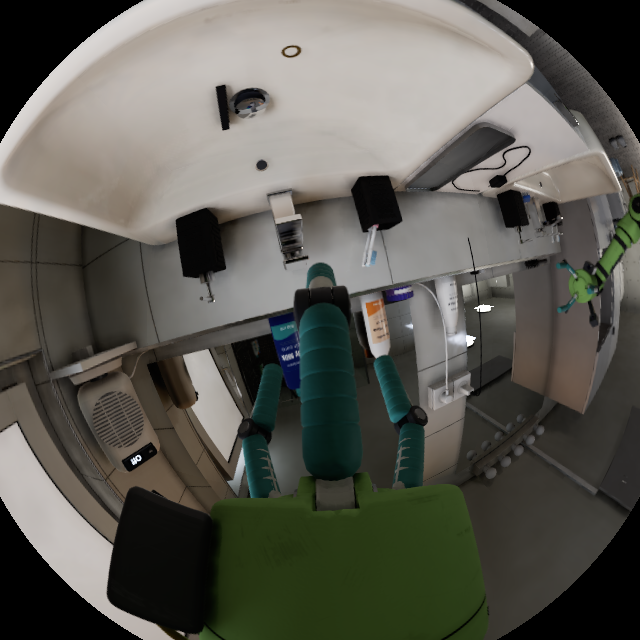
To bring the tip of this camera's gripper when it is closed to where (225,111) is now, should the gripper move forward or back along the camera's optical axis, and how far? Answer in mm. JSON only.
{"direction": "forward", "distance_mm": 62}

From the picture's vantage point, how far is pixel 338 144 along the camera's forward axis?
12.50 inches

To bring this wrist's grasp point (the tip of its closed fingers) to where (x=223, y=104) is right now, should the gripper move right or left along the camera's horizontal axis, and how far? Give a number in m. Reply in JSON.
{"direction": "left", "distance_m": 0.138}

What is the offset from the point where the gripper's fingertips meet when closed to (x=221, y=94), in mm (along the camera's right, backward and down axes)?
(-135, -28, -318)

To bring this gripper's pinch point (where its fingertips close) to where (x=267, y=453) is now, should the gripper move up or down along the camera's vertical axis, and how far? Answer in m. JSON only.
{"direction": "down", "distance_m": 0.050}

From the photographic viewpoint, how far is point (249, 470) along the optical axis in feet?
0.272

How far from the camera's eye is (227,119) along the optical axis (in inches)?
8.28

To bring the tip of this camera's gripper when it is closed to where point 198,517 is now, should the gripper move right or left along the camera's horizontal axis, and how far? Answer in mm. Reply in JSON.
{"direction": "left", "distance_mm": 31}

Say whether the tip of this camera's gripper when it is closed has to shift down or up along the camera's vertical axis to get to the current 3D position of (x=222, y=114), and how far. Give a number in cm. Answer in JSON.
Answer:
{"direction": "up", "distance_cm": 31.5}

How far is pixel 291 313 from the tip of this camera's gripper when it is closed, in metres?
0.379

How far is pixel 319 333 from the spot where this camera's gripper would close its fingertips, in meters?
0.079

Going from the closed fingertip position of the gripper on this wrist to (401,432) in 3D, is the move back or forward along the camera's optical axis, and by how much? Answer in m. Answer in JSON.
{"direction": "back", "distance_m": 0.030}

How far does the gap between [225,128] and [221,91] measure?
74 millimetres

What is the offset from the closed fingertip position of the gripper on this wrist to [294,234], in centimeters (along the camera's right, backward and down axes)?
(-4.3, -18.4, -14.7)

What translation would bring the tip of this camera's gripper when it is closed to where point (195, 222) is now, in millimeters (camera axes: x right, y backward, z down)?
(-231, -199, -195)

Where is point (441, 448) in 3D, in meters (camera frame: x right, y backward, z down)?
(0.511, -0.719, 0.541)

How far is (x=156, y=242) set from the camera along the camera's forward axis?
1.273 ft

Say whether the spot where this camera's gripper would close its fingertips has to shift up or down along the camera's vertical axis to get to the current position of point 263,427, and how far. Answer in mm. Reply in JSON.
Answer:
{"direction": "down", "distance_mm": 43}
